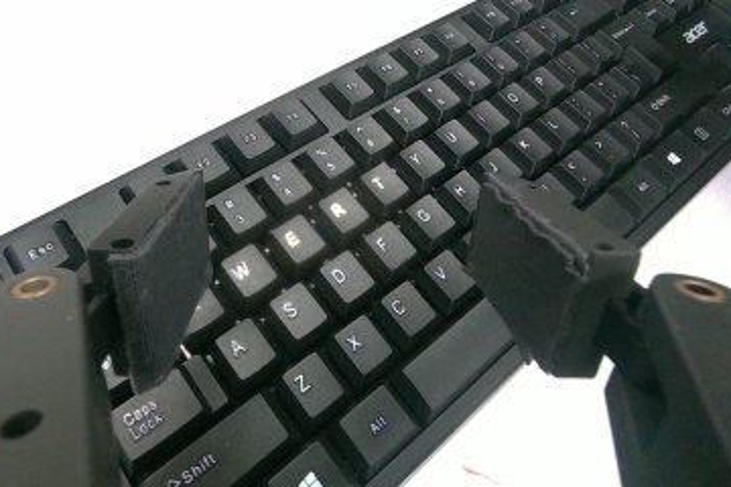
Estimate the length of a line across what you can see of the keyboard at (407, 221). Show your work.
Physical span ~ 12.8 cm
Edges: (333, 72), (493, 392)
Apparent span = sqrt((493 - 333)**2 + (392 - 72)**2) = 358 px
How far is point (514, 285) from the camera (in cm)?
8.8
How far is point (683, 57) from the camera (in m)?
0.212
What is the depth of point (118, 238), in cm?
7.6
